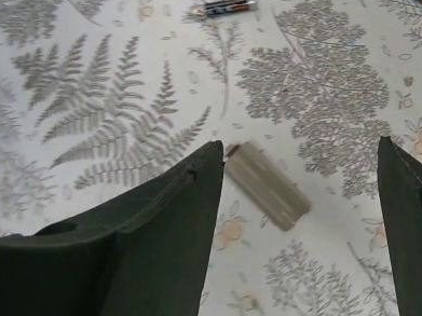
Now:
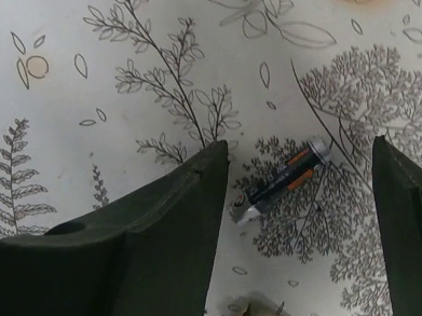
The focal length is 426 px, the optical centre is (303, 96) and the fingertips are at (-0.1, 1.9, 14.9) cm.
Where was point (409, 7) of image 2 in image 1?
out of view
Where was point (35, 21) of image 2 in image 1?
out of view
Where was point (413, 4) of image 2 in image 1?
out of view
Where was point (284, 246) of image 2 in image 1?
[264, 112]
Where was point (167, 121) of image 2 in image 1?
[205, 38]
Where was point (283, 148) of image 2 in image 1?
[265, 53]
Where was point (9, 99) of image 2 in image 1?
[132, 26]
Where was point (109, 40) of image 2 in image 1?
out of view
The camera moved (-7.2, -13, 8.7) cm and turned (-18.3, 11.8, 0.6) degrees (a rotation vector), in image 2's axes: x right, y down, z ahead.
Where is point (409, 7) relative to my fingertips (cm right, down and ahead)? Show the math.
Same point in image 1: out of view, so can't triangulate
Depth by eye ≈ 15.5 cm
Right of the camera = (x − centre x) × depth / focal length = (409 − 303) × 15.5 / 426 = 3.9 cm
Down from the camera = (y − centre y) × depth / focal length = (7 − 96) × 15.5 / 426 = -3.2 cm
From the fingertips = (right, down, depth) − fingertips = (3.9, -3.2, 15.5) − (-0.1, 1.9, 14.9) = (4.0, -5.1, 0.6) cm
If I closed now, would that point be between the fingertips? no
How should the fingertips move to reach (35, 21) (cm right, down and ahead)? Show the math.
Same point in image 1: out of view, so can't triangulate
Depth by eye ≈ 13.9 cm
Right of the camera ≈ -8.9 cm
Down from the camera ≈ -2.5 cm
From the fingertips = (right, down, depth) − fingertips = (-8.9, -2.5, 13.9) − (-0.1, 1.9, 14.9) = (-8.8, -4.4, -1.0) cm
If I closed now, would that point be between the fingertips? no
